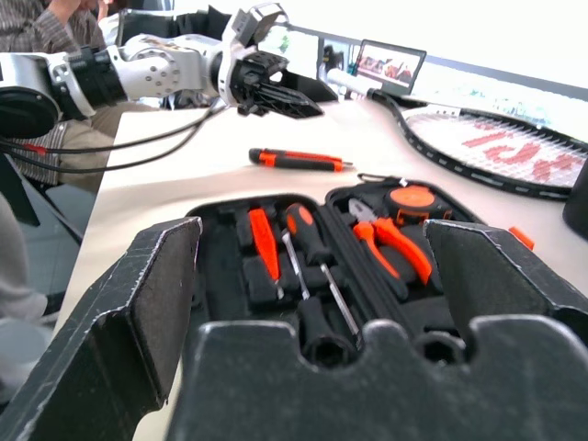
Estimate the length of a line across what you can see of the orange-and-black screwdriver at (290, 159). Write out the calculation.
Physical size: about 14.8 cm
Edges: (248, 156), (352, 165)
Size in the image = sqrt((352 - 248)^2 + (165 - 156)^2) = 104 px
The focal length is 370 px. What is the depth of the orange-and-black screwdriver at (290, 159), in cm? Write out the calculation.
Depth = focal length * physical size / size in the image = 370 * 14.8 / 104 = 52.7 cm
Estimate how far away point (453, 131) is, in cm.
64.3
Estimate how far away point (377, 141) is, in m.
0.612
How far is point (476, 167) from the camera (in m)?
0.489
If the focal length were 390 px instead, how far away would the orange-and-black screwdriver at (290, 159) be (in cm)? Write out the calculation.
Depth = focal length * physical size / size in the image = 390 * 14.8 / 104 = 55.5 cm
